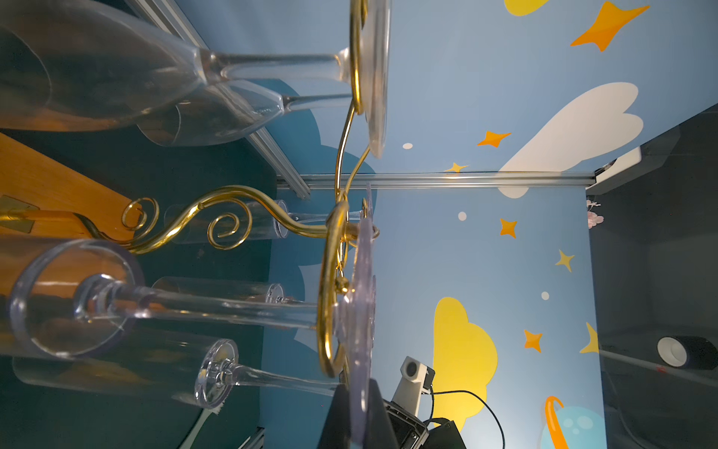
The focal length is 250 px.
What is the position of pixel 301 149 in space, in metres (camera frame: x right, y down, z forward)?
(-0.142, -0.238, 0.672)

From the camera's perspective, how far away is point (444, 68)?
1.294 feet

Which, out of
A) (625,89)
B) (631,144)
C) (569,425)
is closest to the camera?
(625,89)

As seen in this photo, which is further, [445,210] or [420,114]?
[445,210]

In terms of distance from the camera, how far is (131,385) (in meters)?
0.17

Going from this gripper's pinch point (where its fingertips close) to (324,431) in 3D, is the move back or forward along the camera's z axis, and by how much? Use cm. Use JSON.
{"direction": "back", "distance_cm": 2.3}

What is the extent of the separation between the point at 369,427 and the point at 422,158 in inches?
26.10

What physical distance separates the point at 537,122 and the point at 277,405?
91.4 cm

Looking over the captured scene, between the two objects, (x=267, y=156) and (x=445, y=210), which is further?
(x=445, y=210)

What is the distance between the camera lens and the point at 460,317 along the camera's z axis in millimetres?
706

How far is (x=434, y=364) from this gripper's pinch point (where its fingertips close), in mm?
697

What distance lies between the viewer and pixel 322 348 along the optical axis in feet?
0.20

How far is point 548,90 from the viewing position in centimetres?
41.9

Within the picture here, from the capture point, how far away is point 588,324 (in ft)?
2.18

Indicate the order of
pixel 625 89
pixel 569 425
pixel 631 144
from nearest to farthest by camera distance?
pixel 625 89
pixel 631 144
pixel 569 425

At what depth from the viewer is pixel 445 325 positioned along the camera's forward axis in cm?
70.9

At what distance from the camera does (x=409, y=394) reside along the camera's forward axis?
1.245 feet

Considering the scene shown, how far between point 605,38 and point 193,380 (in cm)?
57.9

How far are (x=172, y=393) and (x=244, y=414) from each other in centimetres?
59.4

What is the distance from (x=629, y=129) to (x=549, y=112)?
0.610ft

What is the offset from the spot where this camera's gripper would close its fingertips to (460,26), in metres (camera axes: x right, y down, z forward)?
(0.140, -0.318, 0.235)

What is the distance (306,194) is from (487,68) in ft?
1.83

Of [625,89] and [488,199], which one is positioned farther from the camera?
[488,199]

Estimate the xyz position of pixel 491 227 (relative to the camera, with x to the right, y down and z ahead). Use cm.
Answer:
(39.4, -4.6, 72.0)

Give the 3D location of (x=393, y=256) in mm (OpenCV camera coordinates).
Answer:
(119, 34, 748)

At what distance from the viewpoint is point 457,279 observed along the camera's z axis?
0.72 metres

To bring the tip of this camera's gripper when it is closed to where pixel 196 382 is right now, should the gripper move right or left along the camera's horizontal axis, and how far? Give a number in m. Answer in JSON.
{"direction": "left", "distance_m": 0.104}
